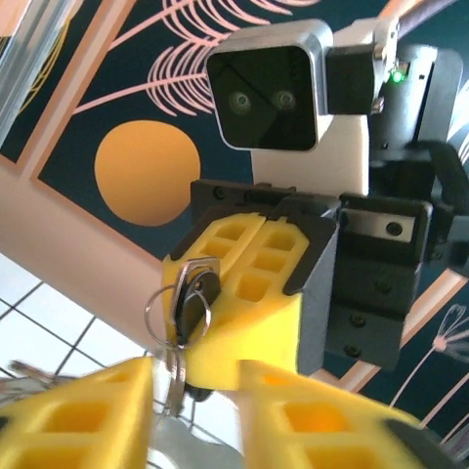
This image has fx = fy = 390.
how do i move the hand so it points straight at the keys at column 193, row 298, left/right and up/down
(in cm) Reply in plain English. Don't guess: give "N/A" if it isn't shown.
Move the gripper 0.0 cm left and 0.6 cm up.
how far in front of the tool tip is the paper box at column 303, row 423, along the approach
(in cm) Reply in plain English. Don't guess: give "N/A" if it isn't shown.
N/A
